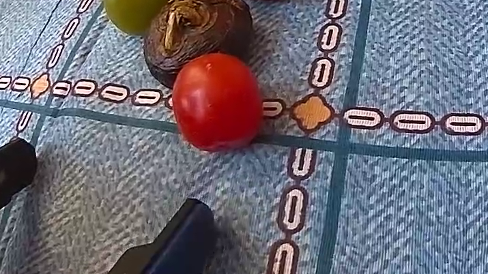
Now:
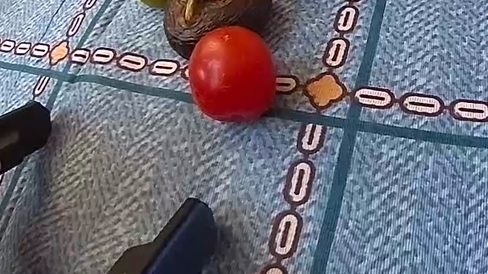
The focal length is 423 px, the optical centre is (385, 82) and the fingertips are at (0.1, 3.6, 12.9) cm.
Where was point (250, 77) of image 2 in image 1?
[235, 104]
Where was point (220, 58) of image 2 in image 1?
[204, 87]
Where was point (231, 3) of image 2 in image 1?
[211, 29]
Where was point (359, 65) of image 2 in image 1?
[346, 85]
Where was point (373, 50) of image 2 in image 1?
[359, 68]
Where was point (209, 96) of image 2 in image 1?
[194, 127]
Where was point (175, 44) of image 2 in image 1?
[156, 73]
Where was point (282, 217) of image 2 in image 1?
[278, 246]
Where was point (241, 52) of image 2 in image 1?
[224, 79]
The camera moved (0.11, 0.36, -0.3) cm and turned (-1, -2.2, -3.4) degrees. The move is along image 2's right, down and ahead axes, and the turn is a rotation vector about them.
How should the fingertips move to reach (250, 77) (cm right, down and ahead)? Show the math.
Match in image 1: (235, 104)
Lens distortion: too large to triangulate
Depth: about 11.6 cm
Right of the camera: about -3.9 cm
Down from the camera: about -0.1 cm
From the fingertips = (right, down, depth) - fingertips = (-3.9, -0.1, 11.6) - (0.1, 3.6, 12.9) = (-4.0, -3.7, -1.3) cm
Between the fingers? no
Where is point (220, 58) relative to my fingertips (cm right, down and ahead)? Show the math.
Match in image 1: (204, 87)
Lens distortion: too large to triangulate
Depth: about 11.4 cm
Right of the camera: about -4.7 cm
Down from the camera: about -0.7 cm
From the fingertips = (right, down, depth) - fingertips = (-4.7, -0.7, 11.4) - (0.1, 3.6, 12.9) = (-4.8, -4.3, -1.5) cm
Between the fingers? no
